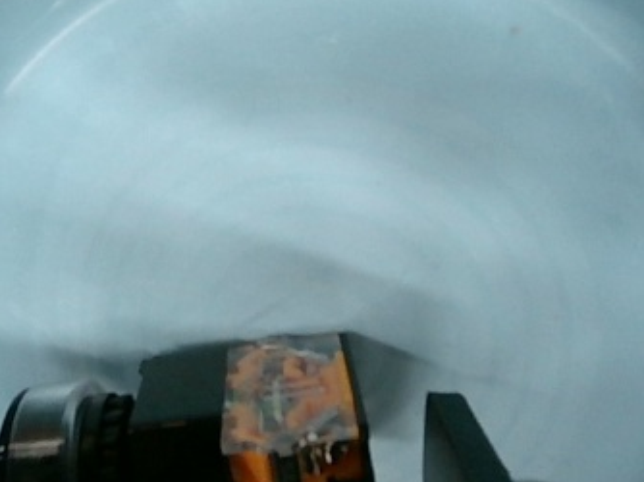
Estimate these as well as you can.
Reaching the light blue plate at [344, 66] means the fingers travel 0.03 m right, 0.08 m up and 0.02 m back.
The side of the gripper that the orange switch at [249, 459] is on is the right.
The orange switch at [249, 459] lies at roughly 0.13 m from the camera.
